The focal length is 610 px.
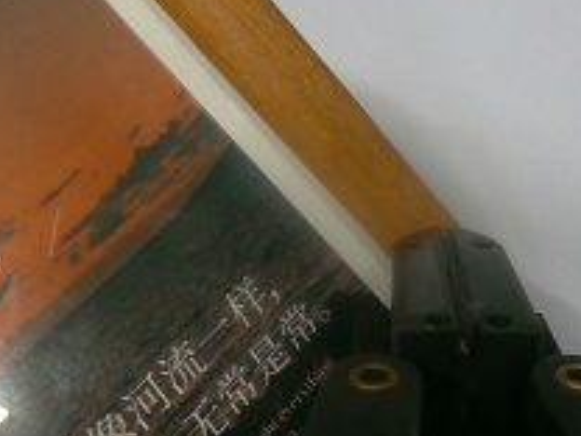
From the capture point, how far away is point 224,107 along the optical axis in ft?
0.303

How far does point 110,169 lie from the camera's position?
9.1cm

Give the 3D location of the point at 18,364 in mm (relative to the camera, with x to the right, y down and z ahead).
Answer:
(-36, 20, 87)

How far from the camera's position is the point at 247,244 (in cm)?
9.1

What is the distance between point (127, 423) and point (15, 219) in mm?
32

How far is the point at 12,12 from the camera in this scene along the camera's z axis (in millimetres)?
91

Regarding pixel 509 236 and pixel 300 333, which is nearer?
pixel 300 333

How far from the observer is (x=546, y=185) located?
0.479 feet

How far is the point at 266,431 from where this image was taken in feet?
0.288

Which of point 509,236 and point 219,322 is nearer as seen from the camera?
point 219,322

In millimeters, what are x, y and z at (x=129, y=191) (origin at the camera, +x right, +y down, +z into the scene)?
(-22, -4, 91)

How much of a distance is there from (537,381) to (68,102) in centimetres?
7.3

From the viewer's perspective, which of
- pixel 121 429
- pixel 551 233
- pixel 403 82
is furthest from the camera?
pixel 403 82

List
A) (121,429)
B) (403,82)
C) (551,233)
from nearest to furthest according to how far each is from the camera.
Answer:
(121,429) < (551,233) < (403,82)

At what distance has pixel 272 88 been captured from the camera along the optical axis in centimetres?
9.2

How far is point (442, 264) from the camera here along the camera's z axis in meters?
0.089

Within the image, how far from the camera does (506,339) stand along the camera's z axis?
71 millimetres

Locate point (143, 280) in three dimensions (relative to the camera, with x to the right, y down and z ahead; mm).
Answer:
(-20, 9, 90)

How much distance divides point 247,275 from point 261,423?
22mm

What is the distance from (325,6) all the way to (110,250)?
13.0 cm

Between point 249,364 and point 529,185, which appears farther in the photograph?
point 529,185
